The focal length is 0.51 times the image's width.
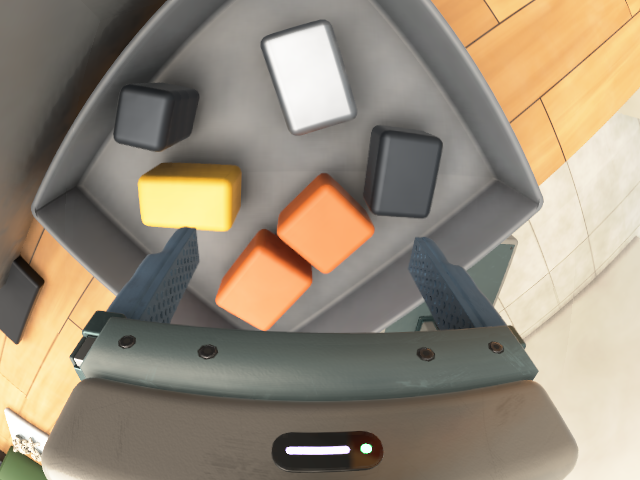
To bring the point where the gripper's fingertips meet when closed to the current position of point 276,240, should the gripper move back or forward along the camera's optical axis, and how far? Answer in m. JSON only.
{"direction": "forward", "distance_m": 0.168}

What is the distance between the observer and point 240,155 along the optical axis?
1.007 ft

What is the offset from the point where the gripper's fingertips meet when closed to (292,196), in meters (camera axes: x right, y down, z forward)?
(-0.021, -0.049, 0.166)

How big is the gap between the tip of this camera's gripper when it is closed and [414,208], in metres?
0.160

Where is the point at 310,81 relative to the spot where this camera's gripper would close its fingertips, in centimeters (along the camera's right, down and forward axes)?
(0.0, -12.9, 7.1)

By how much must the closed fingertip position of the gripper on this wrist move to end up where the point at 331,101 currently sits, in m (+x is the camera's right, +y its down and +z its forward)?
(0.016, -0.115, 0.079)

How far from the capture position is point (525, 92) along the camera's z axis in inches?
11.56

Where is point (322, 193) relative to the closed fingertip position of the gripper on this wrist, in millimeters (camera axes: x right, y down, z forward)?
(9, -45, 115)

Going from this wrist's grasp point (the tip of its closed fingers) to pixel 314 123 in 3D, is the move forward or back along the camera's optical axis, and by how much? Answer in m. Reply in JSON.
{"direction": "forward", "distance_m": 0.087}

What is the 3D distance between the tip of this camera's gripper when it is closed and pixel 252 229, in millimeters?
192

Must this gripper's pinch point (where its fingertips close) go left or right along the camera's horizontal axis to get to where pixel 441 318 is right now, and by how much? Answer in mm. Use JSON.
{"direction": "right", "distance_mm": 58}

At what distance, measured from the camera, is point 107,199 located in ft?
1.032

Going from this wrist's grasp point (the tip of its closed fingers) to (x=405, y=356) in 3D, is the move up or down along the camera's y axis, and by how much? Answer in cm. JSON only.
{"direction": "down", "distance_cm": 2.2}

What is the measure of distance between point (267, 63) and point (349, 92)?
0.070 metres

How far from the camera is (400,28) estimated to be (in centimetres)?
25.4

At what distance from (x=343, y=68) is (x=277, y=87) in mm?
55

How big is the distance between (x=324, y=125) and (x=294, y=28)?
0.084 meters

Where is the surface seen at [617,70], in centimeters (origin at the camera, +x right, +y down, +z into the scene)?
(41.4, -23.6, 27.2)

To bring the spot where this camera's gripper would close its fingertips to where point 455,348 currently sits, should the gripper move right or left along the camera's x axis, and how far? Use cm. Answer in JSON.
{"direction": "right", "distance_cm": 4.1}

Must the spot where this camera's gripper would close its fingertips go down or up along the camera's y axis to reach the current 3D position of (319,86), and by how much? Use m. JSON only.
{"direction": "up", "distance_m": 0.126}
